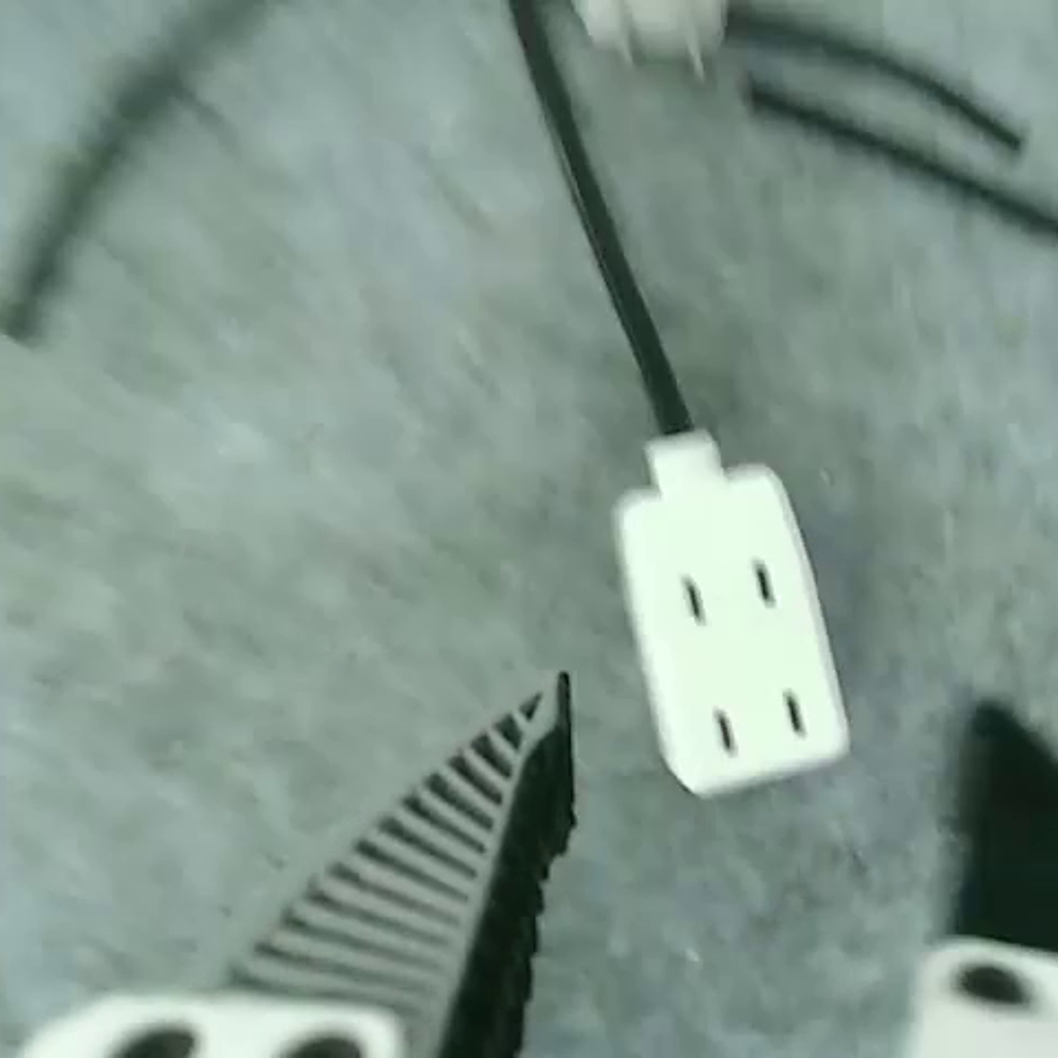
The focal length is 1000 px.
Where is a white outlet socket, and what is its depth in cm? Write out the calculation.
Pixel: (724, 640)
Endpoints: (683, 435), (765, 781)
Size in the image = √((765 - 683)² + (781 - 435)²) = 356 px
Actual size ≈ 5.4 cm
Depth = focal length × actual size / size in the image = 1000 × 5.4 / 356 = 15.2 cm
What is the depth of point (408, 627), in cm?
16.4
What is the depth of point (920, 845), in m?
0.17
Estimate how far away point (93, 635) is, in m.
0.16
